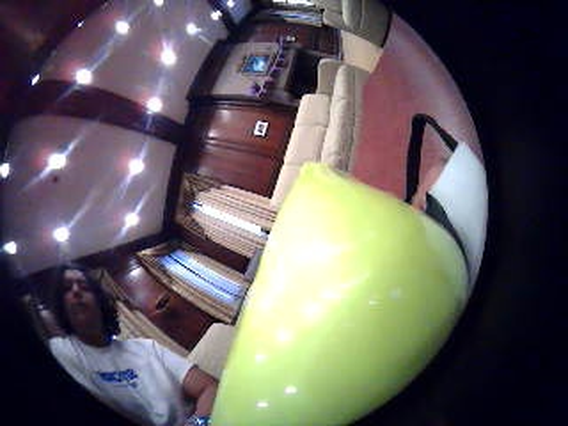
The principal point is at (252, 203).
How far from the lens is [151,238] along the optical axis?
12.675ft

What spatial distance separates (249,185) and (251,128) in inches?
59.04

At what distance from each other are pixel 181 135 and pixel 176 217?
268.4 centimetres

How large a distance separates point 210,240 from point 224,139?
289.6 cm

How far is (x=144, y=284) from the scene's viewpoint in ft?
7.881

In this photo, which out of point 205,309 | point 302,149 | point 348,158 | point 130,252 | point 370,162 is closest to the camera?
point 370,162

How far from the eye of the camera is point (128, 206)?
2.955 metres

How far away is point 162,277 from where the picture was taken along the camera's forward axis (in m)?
2.636

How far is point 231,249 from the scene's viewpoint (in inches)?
141.11

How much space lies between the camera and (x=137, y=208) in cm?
323.1

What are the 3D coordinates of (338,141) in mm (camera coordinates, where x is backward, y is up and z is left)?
(-873, 476, -652)

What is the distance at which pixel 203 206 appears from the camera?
3.753m

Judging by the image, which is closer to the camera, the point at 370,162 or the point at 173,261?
the point at 370,162

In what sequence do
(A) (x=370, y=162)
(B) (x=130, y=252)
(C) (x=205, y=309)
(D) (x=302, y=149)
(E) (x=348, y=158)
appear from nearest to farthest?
(A) (x=370, y=162) < (E) (x=348, y=158) < (D) (x=302, y=149) < (C) (x=205, y=309) < (B) (x=130, y=252)

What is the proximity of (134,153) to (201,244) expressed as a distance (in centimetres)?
318.8

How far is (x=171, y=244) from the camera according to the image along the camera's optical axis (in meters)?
3.959

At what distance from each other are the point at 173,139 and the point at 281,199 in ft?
12.951

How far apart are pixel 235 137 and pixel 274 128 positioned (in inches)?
41.33

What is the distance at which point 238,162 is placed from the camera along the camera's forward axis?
135.68 inches

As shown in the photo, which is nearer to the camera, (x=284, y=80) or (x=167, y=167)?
(x=284, y=80)

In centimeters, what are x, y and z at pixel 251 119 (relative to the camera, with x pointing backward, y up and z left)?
(-325.8, 221.5, 1.7)

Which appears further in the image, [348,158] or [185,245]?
[185,245]

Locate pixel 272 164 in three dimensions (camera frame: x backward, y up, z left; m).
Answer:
(-3.201, 0.954, -0.494)
